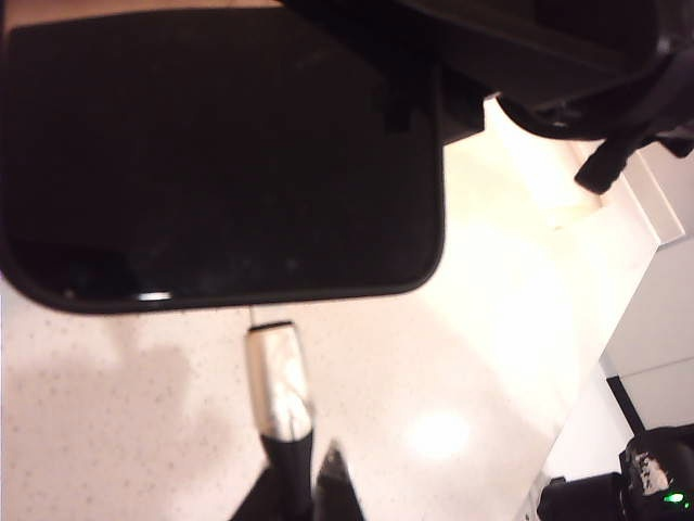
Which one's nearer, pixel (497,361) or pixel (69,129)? Pixel (69,129) is the nearer one.
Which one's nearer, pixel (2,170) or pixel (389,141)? Pixel (2,170) is the nearer one.
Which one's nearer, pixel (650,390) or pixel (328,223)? Pixel (328,223) is the nearer one.
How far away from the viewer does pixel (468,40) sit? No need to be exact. That's 94 millimeters.
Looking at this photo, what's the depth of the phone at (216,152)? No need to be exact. Looks like 81 millimeters.
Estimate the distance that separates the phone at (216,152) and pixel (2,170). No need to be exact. ~29 millimeters
